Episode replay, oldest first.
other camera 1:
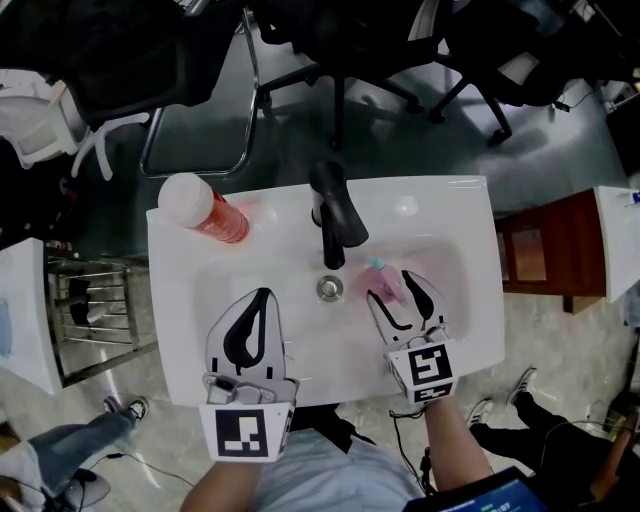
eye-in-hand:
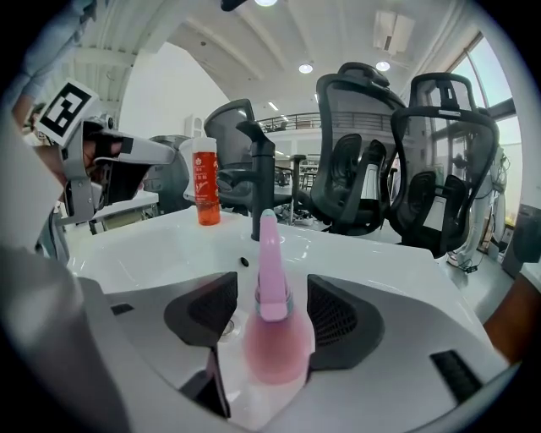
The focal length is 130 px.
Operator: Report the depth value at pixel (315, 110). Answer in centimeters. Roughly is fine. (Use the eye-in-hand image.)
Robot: Approximately 446 centimetres.
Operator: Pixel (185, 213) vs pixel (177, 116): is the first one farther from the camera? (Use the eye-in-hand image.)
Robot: No.
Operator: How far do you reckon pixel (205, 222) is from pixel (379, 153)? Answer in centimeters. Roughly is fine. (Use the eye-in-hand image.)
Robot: Roughly 69 centimetres.
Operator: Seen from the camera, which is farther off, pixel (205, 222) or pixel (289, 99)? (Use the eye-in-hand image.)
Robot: That would be pixel (289, 99).
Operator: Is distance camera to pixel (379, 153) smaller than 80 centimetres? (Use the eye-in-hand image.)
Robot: Yes.
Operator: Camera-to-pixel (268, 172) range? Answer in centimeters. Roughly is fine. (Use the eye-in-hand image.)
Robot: Pixel (268, 172) sits about 20 centimetres away.
